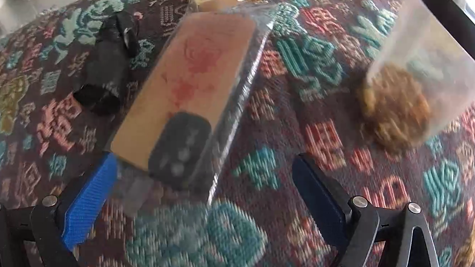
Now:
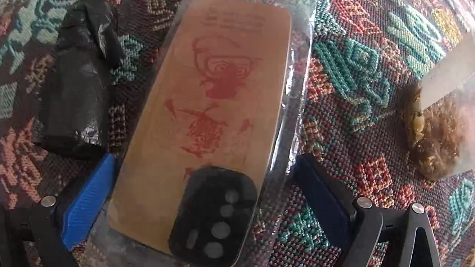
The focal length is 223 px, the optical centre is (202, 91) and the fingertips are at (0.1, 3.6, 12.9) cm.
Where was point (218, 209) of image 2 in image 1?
[184, 139]
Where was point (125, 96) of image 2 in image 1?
[139, 76]
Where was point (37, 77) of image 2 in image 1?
[78, 66]
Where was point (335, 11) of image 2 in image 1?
[302, 17]
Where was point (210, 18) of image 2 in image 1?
[198, 26]
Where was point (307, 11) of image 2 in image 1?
[271, 19]
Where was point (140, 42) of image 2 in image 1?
[153, 44]
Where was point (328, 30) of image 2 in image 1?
[291, 31]
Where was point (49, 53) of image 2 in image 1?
[88, 50]
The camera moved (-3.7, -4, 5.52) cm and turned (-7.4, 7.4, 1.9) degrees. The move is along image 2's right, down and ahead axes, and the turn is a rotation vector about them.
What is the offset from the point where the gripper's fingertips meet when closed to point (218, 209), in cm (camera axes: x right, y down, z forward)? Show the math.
Same point in image 1: (184, 139)
Lens distortion: too large to triangulate
Depth: about 9.1 cm
Right of the camera: about 0.7 cm
Down from the camera: about 5.4 cm
From the fingertips = (right, down, depth) - fingertips = (0.7, 5.4, 9.1) - (0.1, 3.6, 12.9) = (0.6, 1.8, -3.8) cm
Would closing now pinch that exact spot? maybe
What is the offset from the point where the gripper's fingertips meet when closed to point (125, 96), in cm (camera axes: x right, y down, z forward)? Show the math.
Same point in image 1: (139, 76)
Lens distortion: small
Without the rotation = (139, 76) rotated by (7.4, -7.4, -1.9) degrees = (104, 48)
Shift in y = 48 - 96 = -48 px
Pixels from centre = 48 - 91 = -43 px
Depth = (focal length * move down - pixels from centre * move ahead) / shift = (223 * (-4) - (-43) * 5.52) / (-48) = (-892 - (-237.36)) / (-48) = -654.64 / (-48) = 13.6 cm
Right of the camera: about -4.9 cm
Down from the camera: about 0.3 cm
From the fingertips = (right, down, depth) - fingertips = (-4.9, 0.3, 13.6) - (0.1, 3.6, 12.9) = (-5.0, -3.3, 0.7) cm
Would closing now pinch that exact spot? no
